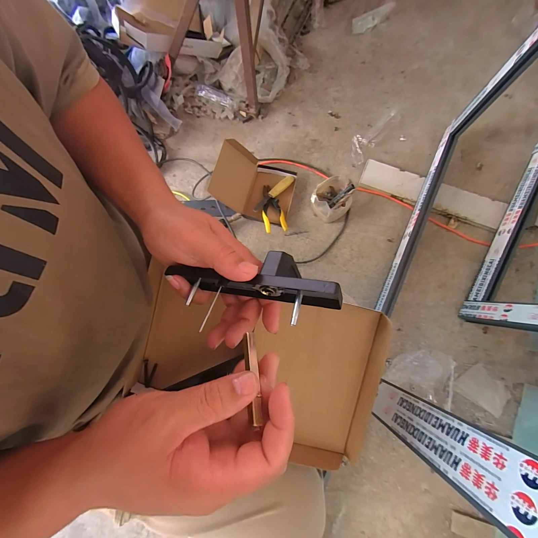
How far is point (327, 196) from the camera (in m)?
0.832
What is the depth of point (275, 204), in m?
0.892
